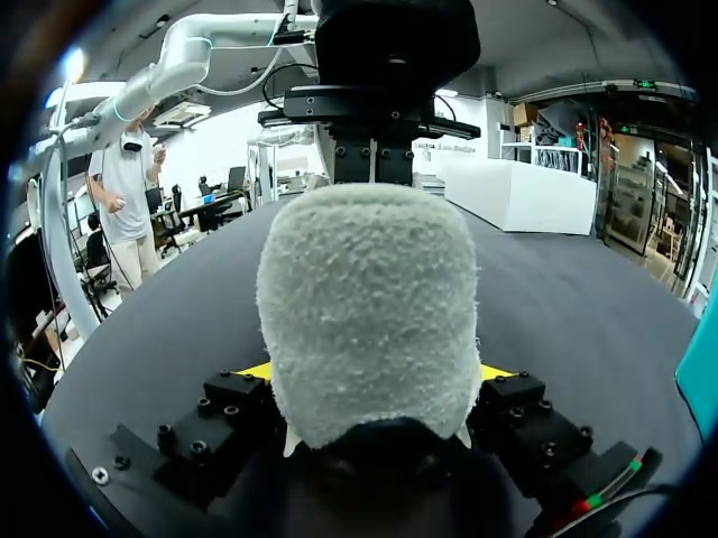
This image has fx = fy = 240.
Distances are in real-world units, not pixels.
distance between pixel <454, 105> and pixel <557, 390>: 17.5 feet
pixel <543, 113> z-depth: 6.9 feet
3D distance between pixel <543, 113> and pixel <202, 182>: 19.4 feet
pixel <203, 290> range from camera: 0.8 feet
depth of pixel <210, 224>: 9.5 feet
